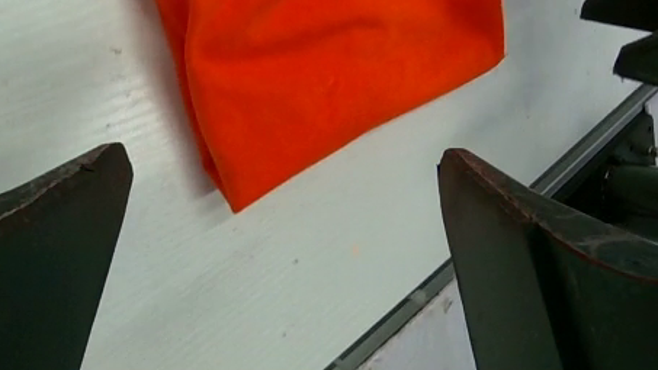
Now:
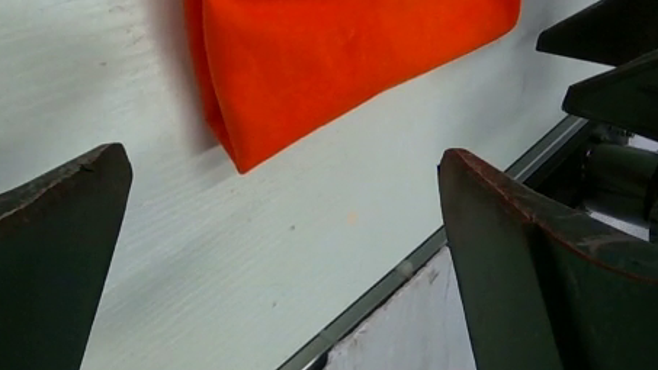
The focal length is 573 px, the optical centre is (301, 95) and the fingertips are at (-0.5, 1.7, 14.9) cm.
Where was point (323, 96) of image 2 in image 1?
[308, 139]
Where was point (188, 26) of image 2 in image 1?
[180, 87]
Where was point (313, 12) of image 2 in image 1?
[290, 65]
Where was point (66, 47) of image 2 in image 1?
[75, 113]
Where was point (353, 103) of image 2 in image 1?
[340, 143]
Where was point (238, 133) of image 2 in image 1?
[228, 176]
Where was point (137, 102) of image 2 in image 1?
[140, 156]
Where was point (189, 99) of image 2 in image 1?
[187, 149]
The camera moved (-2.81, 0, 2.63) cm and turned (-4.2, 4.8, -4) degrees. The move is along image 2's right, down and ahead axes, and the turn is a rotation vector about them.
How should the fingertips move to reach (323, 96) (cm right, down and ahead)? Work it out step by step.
In image 1: (308, 139)
Lens distortion: small
Without the rotation = (308, 139) rotated by (4.2, -4.8, 4) degrees = (258, 96)
Parallax in x = 258 − 323 = -65 px
Pixels from centre = 258 − 301 = -43 px
Depth = (focal length × move right − pixels from centre × move ahead) ÷ parallax = (573 × (-2.81) − (-43) × 2.63) ÷ (-65) = (-1610.13 − (-113.09)) ÷ (-65) = -1497.04 ÷ (-65) = 23.0 cm
Right of the camera = (x − centre x) × depth ÷ focal length = (323 − 301) × 23.0 ÷ 573 = 0.9 cm
Down from the camera = (y − centre y) × depth ÷ focal length = (96 − 95) × 23.0 ÷ 573 = 0.0 cm
Offset = (right, down, depth) − fingertips = (0.9, 0.0, 23.0) − (-0.5, 1.7, 14.9) = (1.4, -1.7, 8.1) cm
Between the fingers? no
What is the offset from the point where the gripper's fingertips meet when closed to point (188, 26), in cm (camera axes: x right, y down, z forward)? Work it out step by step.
In image 1: (180, 87)
Lens distortion: small
Without the rotation = (180, 87) rotated by (4.2, -4.8, 4) degrees = (131, 34)
Parallax in x = 131 − 188 = -57 px
Pixels from centre = 131 − 301 = -170 px
Depth = (focal length × move right − pixels from centre × move ahead) ÷ parallax = (573 × (-2.81) − (-170) × 2.63) ÷ (-57) = (-1610.13 − (-447.1)) ÷ (-57) = -1163.03 ÷ (-57) = 20.4 cm
Right of the camera = (x − centre x) × depth ÷ focal length = (188 − 301) × 20.4 ÷ 573 = -4.0 cm
Down from the camera = (y − centre y) × depth ÷ focal length = (26 − 95) × 20.4 ÷ 573 = -2.5 cm
Offset = (right, down, depth) − fingertips = (-4.0, -2.5, 20.4) − (-0.5, 1.7, 14.9) = (-3.5, -4.2, 5.5) cm
Between the fingers? no
